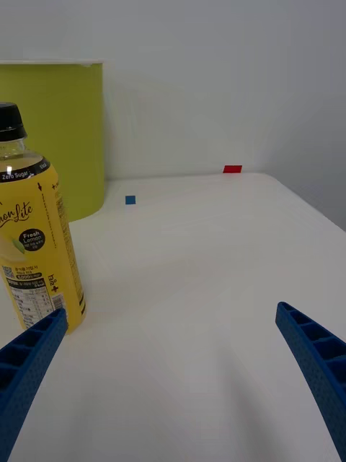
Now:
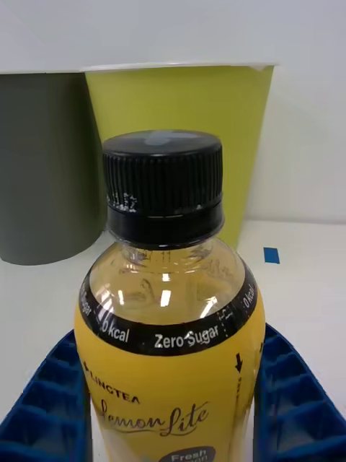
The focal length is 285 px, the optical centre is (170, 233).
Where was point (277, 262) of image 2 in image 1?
[134, 203]
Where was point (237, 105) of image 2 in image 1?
[77, 90]
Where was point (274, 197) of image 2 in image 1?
[131, 160]
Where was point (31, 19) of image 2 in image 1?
out of view
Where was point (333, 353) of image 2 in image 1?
[162, 243]
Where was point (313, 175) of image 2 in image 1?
[154, 141]
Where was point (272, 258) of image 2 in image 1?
[131, 201]
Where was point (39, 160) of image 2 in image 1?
out of view
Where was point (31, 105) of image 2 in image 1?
out of view
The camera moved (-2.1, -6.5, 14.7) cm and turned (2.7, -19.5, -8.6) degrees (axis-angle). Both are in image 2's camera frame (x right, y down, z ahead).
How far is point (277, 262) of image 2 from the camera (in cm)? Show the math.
Match in image 1: (134, 203)
Lens distortion: small
Corrected for the turn = (134, 203) rotated by (-2.7, 19.5, 8.6) degrees = (236, 218)
Parallax in y = 218 − 262 = -44 px
Pixels from centre = 218 − 233 = -15 px
Depth = (focal length × move down − pixels from centre × move ahead) ÷ parallax = (285 × (-6.5) − (-15) × 14.7) ÷ (-44) = (-1852.5 − (-220.5)) ÷ (-44) = -1632 ÷ (-44) = 37.1 cm
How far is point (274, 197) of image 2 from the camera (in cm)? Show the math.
Match in image 1: (131, 160)
Lens distortion: small
Corrected for the turn = (131, 160) rotated by (-2.7, 19.5, 8.6) degrees = (239, 175)
Parallax in x = 239 − 274 = -35 px
Pixels from centre = 239 − 170 = 69 px
Depth = (focal length × move right − pixels from centre × move ahead) ÷ parallax = (285 × (-2.1) − 69 × 14.7) ÷ (-35) = (-598.5 − 1014.3) ÷ (-35) = -1612.8 ÷ (-35) = 46.1 cm
